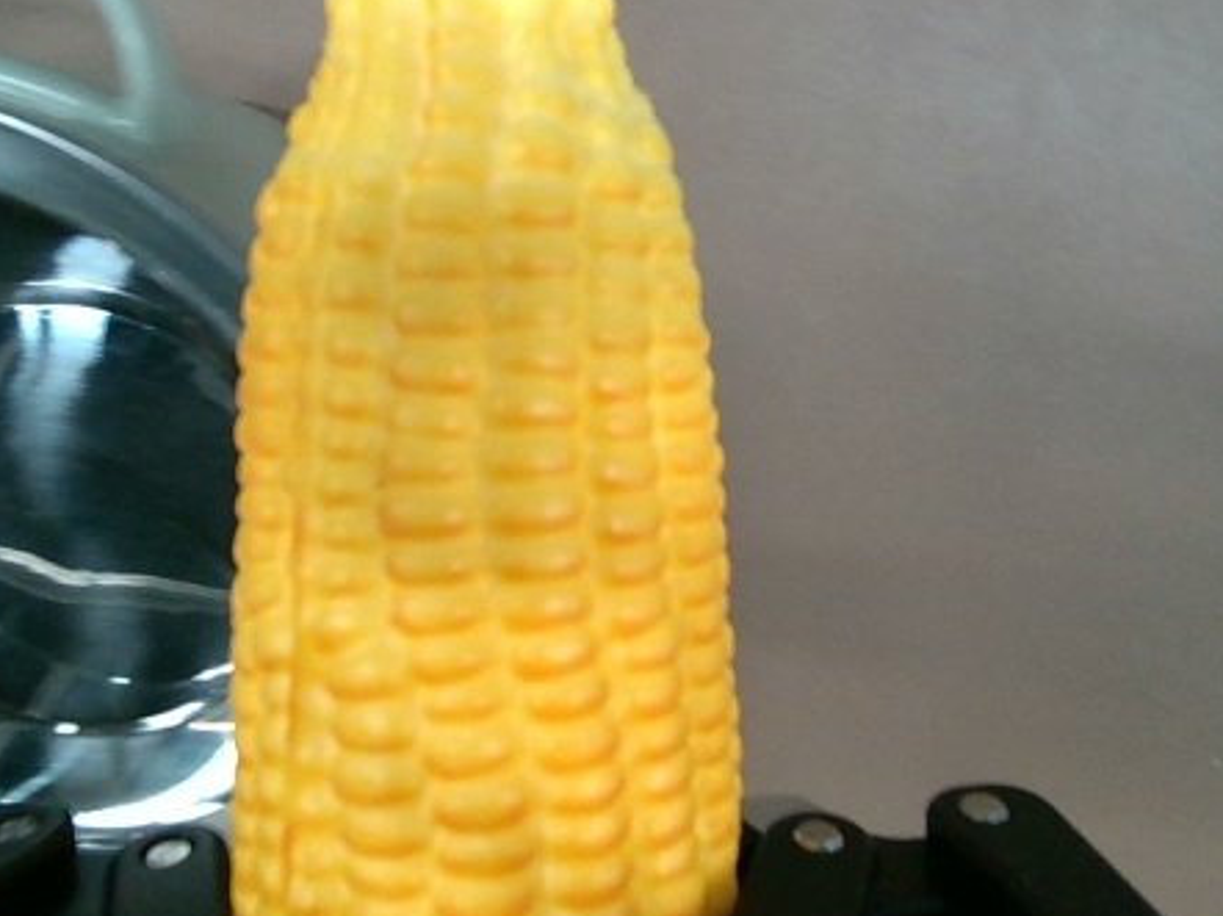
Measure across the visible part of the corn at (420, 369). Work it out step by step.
Real size ~ 4.2 cm
Endpoints: (244, 369), (709, 369)
Size in the image = 709 - 244 = 465 px
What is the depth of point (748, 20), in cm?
30.9
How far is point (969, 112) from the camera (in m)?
0.314
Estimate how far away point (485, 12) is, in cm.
9.4
